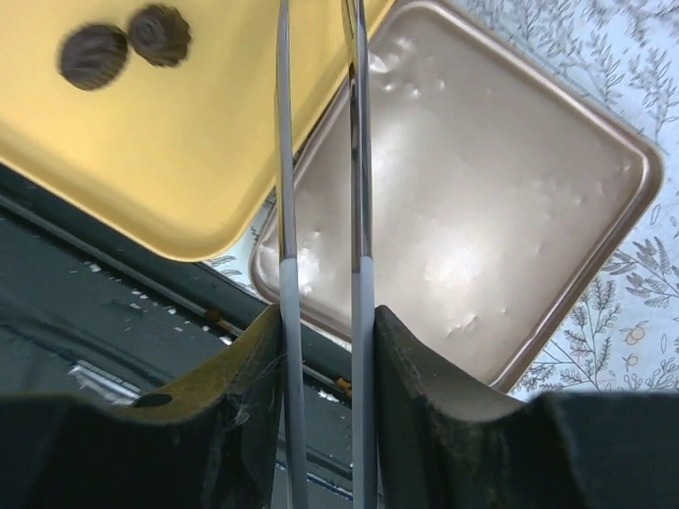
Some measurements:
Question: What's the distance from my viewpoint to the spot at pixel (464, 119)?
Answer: 255 mm

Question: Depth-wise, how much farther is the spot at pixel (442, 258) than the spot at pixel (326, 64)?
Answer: 37 mm

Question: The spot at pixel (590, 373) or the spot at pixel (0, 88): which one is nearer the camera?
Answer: The spot at pixel (0, 88)

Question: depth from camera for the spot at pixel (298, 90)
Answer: 242 mm

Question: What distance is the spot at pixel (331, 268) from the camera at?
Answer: 273 mm

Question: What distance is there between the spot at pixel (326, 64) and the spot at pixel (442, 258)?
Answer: 128 mm

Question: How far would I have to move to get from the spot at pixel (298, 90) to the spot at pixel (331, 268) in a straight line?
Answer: 101 mm

